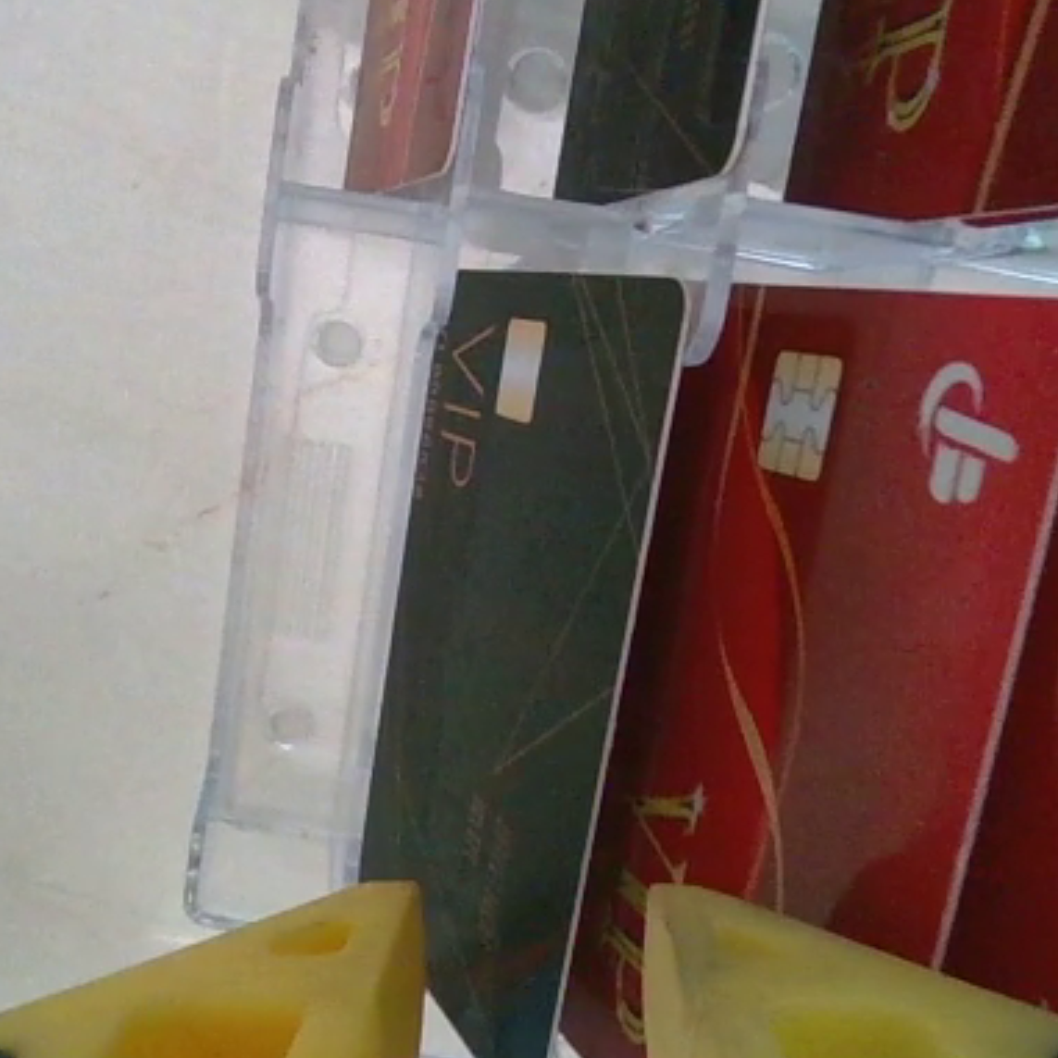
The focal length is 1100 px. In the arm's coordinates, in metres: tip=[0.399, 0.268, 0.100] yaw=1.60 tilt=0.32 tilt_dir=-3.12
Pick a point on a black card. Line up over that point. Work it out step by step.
Black card: pixel (526, 684)
Spot straight below the gripper: (534, 867)
Offset right in the picture ~ -0.001 m
Offset up in the picture ~ 0.016 m
Picture right, in the arm's axes = (cos(yaw), sin(yaw)) = (cos(1.60), sin(1.60)) = (-0.029, 1.000)
Picture up, in the arm's axes = (-sin(yaw), cos(yaw)) = (-1.000, -0.029)
Move = offset right * picture right + offset up * picture up = -0.001 * (-0.029, 1.000) + 0.016 * (-1.000, -0.029) = (-0.016, -0.001) m
Target = tip + move = (0.399, 0.268) + (-0.016, -0.001) = (0.383, 0.267) m
Length of the move = sqrt((-0.016)**2 + (-0.001)**2) = 0.016 m
Lined up to begin with (within 0.02 m)? 0.016 < 0.02, so yes
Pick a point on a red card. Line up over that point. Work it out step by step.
Red card: pixel (887, 684)
Spot straight below the gripper: (534, 867)
Offset right in the picture ~ 0.029 m
Offset up in the picture ~ 0.024 m
Picture right, in the arm's axes = (cos(yaw), sin(yaw)) = (cos(1.60), sin(1.60)) = (-0.029, 1.000)
Picture up, in the arm's axes = (-sin(yaw), cos(yaw)) = (-1.000, -0.029)
Move = offset right * picture right + offset up * picture up = 0.029 * (-0.029, 1.000) + 0.024 * (-1.000, -0.029) = (-0.025, 0.028) m
Target = tip + move = (0.399, 0.268) + (-0.025, 0.028) = (0.374, 0.296) m
Length of the move = sqrt((-0.025)**2 + 0.028**2) = 0.038 m
Lined up to begin with (within 0.02 m)? 0.038 >= 0.02, so no
